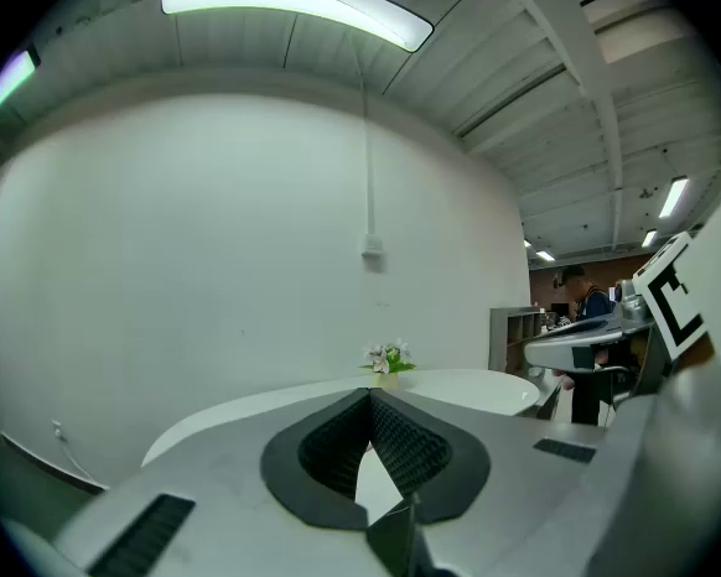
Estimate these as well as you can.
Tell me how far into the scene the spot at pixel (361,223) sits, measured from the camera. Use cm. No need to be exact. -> roughly 83 centimetres
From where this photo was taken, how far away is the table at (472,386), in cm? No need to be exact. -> roughly 57 centimetres
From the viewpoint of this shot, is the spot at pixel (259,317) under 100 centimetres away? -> yes
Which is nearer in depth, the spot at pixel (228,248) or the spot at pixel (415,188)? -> the spot at pixel (228,248)
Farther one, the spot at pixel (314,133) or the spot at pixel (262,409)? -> the spot at pixel (314,133)
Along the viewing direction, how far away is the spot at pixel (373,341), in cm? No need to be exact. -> roughly 81 centimetres
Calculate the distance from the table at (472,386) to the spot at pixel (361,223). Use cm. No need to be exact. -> roughly 82 centimetres
